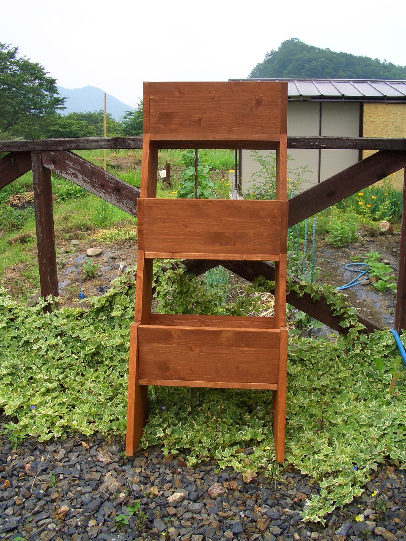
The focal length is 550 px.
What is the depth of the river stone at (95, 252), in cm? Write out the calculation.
Opposite edges: (86, 252), (102, 252)
Actual span ≈ 15.8 cm
Span in the image = 102 - 86 = 16 px
Depth = focal length * actual span / span in the image = 550 * 15.8 / 16 = 543.1 cm
